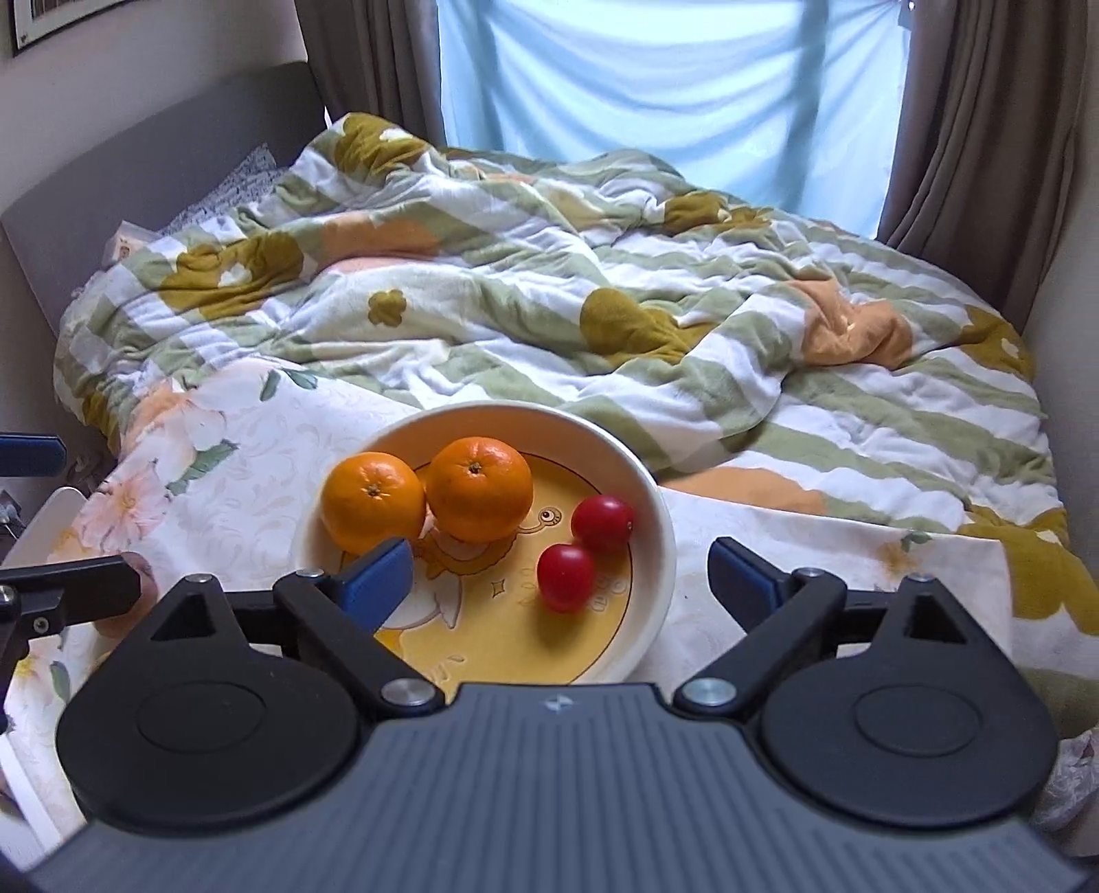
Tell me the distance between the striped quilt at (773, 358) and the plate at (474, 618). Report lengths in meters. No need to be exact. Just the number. 0.52
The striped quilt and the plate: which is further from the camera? striped quilt
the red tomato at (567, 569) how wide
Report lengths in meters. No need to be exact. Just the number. 0.03
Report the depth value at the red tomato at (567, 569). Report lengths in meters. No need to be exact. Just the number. 0.23
